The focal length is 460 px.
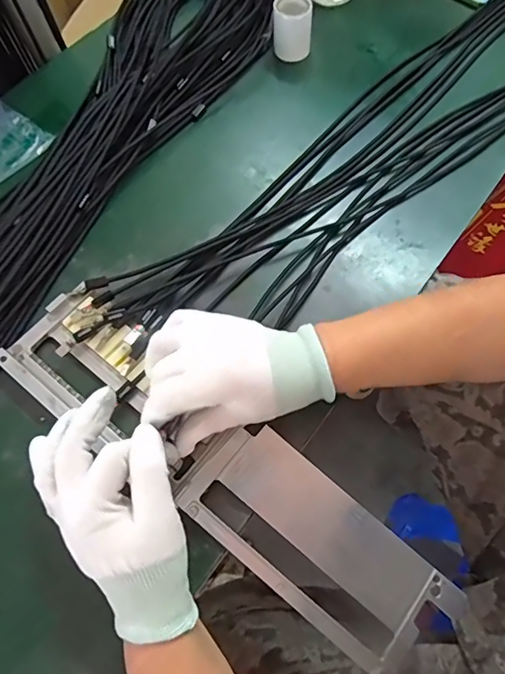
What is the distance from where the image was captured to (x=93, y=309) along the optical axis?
0.410 meters

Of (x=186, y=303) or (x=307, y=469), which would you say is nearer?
(x=307, y=469)

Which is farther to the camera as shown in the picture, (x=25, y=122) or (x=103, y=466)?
(x=25, y=122)

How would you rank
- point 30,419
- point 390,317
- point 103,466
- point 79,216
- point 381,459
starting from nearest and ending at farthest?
point 103,466, point 390,317, point 30,419, point 79,216, point 381,459

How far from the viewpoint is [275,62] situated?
55.0cm

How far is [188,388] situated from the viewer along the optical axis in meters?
0.297

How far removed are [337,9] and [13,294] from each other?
0.498 m

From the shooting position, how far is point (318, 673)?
457 millimetres

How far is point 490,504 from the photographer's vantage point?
419mm

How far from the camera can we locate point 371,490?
45.50 inches

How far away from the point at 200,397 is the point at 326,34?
491 millimetres

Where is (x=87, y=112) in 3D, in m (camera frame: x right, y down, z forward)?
(-0.170, -0.232, 0.493)

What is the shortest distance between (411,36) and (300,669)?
2.349ft

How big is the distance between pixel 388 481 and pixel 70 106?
40.44 inches

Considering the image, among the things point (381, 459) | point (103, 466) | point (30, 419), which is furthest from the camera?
point (381, 459)

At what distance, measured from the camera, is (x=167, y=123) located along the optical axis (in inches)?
19.69

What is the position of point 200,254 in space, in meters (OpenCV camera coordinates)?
(-0.048, -0.076, 0.437)

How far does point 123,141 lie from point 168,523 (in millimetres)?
377

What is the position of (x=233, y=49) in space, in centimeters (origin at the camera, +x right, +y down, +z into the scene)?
(-2.1, -33.5, 54.6)

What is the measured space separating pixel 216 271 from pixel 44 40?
1.189ft

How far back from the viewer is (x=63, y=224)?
449 millimetres

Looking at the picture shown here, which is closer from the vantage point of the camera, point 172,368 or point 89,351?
point 172,368

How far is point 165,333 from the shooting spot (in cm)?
32.9
